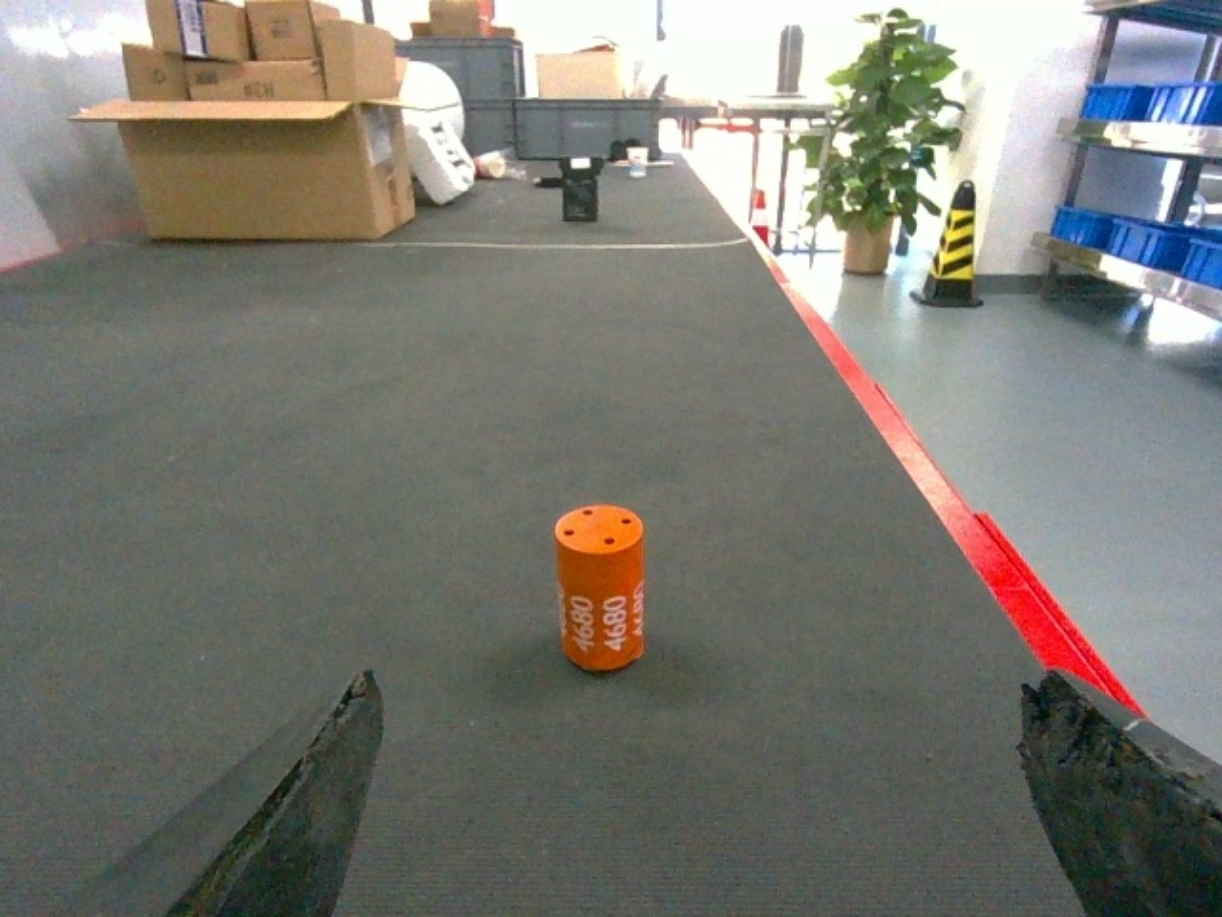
**Question:** How big is the orange cap at pixel (602, 587) along its longest side in millimeters? Digits only.
**Answer:** 87

**Question:** Ignore everything else; how wide is the orange cap at pixel (602, 587) in millimeters? Digits only.
**Answer:** 42

**Question:** What's the depth of the orange cap at pixel (602, 587) in this frame in millimeters? Digits only.
**Answer:** 374

